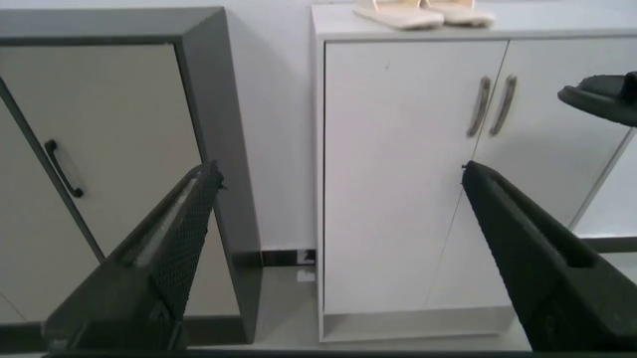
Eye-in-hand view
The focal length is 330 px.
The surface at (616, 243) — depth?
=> I'd say 123.8 cm.
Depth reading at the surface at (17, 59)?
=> That's 46.7 cm.
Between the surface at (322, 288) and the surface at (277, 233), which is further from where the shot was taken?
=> The surface at (277, 233).
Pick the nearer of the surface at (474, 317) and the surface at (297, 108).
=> The surface at (297, 108) is closest.
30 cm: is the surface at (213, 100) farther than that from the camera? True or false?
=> True
